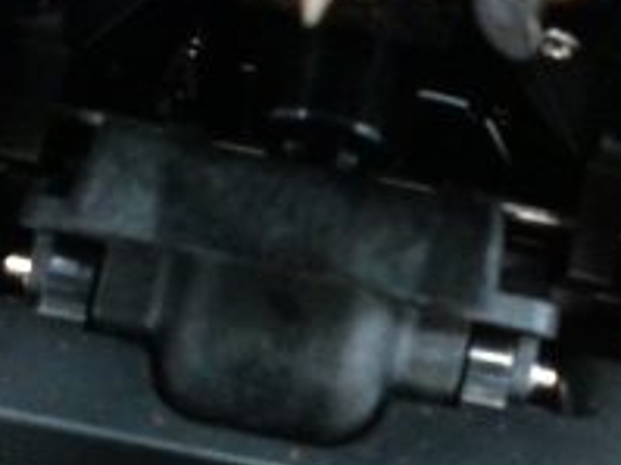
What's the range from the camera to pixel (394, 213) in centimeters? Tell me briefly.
Pixel (394, 213) has a depth from the camera of 7.1 cm.
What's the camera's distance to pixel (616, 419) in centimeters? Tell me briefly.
From where the picture was taken, pixel (616, 419) is about 9.7 cm away.
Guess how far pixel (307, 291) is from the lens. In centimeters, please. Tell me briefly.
From the viewpoint of this photo, pixel (307, 291) is 9.0 cm away.
